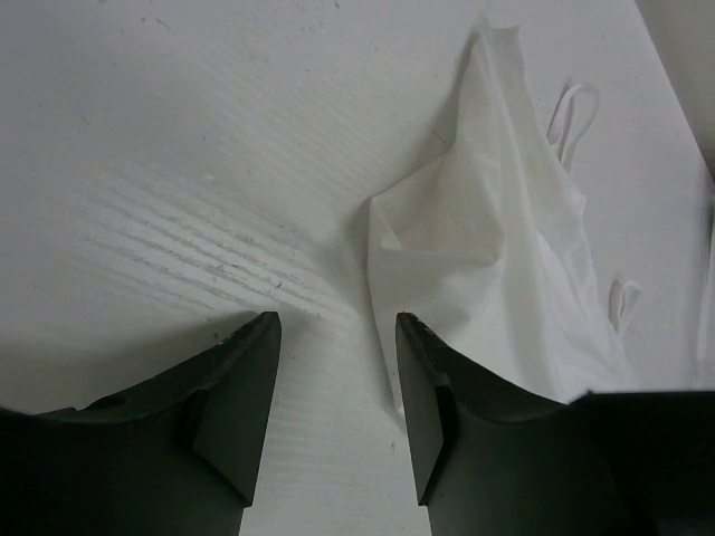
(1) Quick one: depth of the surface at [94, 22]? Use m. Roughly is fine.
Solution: About 0.12 metres
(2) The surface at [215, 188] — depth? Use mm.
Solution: About 142 millimetres
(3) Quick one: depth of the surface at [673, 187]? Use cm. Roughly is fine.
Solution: About 48 centimetres
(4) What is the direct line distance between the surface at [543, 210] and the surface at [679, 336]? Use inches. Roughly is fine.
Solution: About 14 inches
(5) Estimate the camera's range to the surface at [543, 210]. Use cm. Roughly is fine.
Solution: About 27 centimetres
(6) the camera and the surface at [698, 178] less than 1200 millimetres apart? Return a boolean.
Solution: True
